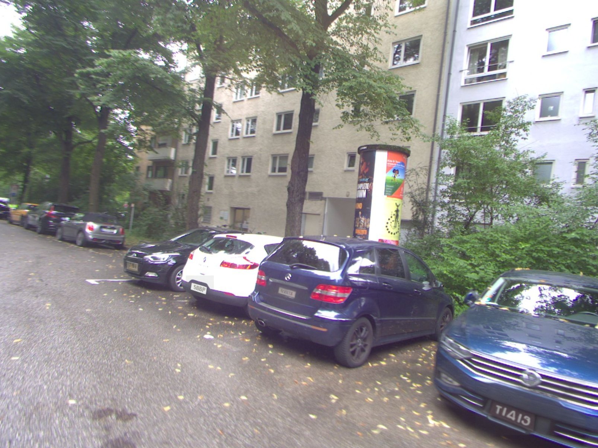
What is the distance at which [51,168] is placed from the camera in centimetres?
3415

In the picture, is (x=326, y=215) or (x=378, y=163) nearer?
(x=378, y=163)

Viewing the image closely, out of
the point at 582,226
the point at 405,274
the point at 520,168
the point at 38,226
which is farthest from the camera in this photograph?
the point at 38,226

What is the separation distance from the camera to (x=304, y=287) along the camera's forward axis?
454 centimetres

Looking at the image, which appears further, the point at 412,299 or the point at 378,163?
the point at 378,163

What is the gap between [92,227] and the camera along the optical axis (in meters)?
15.4

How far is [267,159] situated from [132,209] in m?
9.73

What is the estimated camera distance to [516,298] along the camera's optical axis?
5167mm

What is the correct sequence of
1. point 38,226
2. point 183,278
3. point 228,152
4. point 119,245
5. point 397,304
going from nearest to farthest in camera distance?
point 397,304, point 183,278, point 119,245, point 38,226, point 228,152

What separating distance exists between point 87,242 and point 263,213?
12.0m

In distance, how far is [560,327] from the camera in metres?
3.45

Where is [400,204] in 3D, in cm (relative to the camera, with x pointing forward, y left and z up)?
(1034, -287, 52)

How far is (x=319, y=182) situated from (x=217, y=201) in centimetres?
1031

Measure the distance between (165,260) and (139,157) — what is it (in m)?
28.6

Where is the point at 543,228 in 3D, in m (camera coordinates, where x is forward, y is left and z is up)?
(7.48, -5.09, -0.09)

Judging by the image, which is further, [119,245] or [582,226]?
[119,245]

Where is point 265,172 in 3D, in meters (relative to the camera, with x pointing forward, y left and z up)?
(25.75, 2.29, 3.44)

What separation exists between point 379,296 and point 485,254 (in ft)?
13.5

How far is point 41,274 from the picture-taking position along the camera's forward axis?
806 cm

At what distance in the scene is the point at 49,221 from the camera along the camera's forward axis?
18578 millimetres

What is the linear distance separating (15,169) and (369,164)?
3764 centimetres

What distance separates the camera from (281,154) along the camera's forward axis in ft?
81.7

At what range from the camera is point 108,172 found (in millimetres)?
35807
